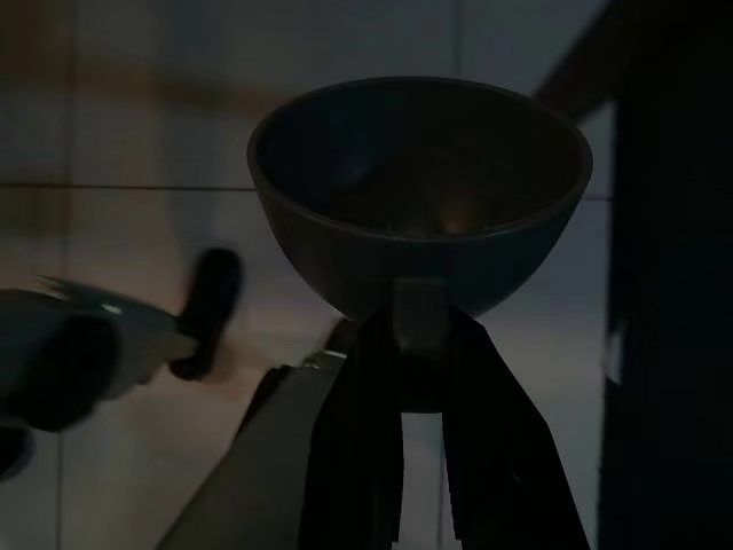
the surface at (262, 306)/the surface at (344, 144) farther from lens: The surface at (262, 306).
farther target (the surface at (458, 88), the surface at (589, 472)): The surface at (589, 472).
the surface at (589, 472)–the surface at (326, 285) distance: 60.7 centimeters.
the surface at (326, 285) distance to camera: 12.3 centimeters.
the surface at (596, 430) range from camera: 58.9 centimeters.
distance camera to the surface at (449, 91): 16.4 centimeters.
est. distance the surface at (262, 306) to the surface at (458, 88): 50.4 centimeters.
